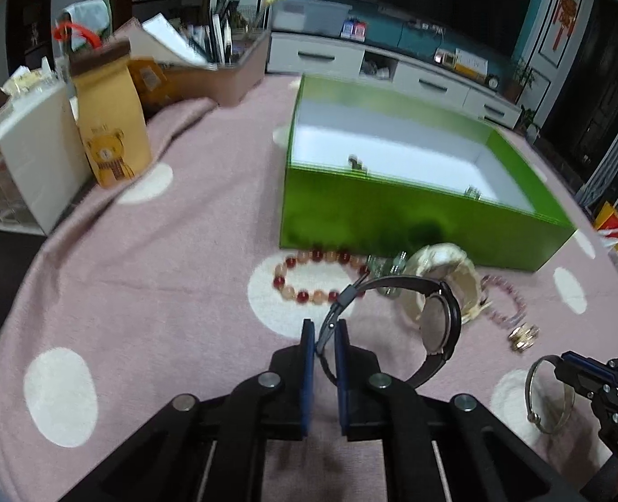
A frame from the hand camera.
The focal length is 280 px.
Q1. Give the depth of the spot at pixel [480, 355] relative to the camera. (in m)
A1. ~0.164 m

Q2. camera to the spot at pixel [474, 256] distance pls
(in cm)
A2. ~20.7 cm

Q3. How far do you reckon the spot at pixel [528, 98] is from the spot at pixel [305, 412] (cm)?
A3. ~295.2 cm

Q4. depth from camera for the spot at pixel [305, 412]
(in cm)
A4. ~6.8 cm

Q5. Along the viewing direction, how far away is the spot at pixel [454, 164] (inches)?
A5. ~13.1 in

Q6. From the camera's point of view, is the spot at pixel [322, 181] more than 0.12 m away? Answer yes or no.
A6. yes

